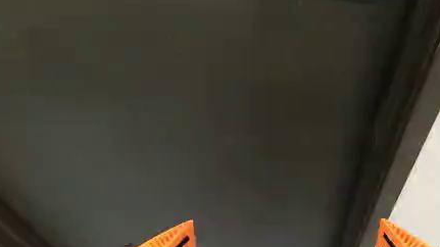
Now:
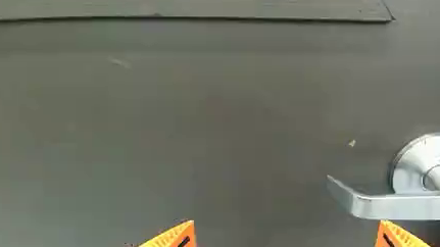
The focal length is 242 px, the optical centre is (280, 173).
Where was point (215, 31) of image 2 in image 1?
out of view
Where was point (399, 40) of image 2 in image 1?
out of view
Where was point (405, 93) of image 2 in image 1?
out of view
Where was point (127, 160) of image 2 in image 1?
out of view
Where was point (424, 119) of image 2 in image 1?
out of view
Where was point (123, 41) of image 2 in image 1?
out of view
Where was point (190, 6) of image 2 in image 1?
out of view
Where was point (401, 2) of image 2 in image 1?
out of view
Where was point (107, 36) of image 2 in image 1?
out of view
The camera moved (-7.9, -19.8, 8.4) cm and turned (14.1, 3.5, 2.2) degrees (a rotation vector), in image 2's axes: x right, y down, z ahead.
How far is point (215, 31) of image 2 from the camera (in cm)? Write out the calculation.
Same point in image 1: out of view, so can't triangulate
Estimated depth ≈ 21.0 cm
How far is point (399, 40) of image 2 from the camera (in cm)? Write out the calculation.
Same point in image 1: out of view, so can't triangulate
Estimated depth ≈ 21.7 cm
